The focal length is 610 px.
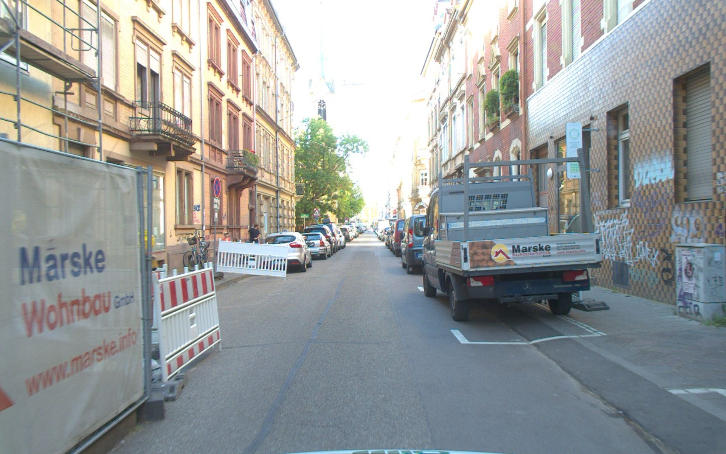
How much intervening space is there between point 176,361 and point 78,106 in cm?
1018

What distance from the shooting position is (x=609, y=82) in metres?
13.2

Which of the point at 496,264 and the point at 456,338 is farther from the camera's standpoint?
the point at 496,264

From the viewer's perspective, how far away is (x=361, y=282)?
16.6 m

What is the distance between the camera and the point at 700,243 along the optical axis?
878cm

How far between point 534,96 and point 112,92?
40.5 ft

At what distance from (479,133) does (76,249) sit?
86.2ft

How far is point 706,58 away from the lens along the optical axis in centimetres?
933

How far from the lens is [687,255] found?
9144 millimetres

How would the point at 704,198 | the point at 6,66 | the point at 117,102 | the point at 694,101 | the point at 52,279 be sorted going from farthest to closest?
the point at 117,102 > the point at 6,66 > the point at 694,101 > the point at 704,198 > the point at 52,279

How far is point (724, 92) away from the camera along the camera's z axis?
350 inches

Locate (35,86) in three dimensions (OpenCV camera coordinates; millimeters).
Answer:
(-6787, -2666, 12436)

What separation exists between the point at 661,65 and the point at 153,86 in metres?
15.3

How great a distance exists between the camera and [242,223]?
3213 centimetres

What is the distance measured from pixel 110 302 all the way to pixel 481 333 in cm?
579

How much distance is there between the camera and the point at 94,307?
4084 mm

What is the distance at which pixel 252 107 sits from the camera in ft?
116

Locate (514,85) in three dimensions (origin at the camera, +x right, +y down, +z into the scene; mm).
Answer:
(5093, -4586, 21353)

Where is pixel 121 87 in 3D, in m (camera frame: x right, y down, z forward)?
(-6.78, -3.55, 16.71)

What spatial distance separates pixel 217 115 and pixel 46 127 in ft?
47.9

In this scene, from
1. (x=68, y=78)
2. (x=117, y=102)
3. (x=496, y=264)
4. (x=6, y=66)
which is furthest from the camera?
(x=117, y=102)

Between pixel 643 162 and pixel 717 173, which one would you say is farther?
pixel 643 162

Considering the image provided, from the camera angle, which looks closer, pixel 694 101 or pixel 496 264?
pixel 496 264
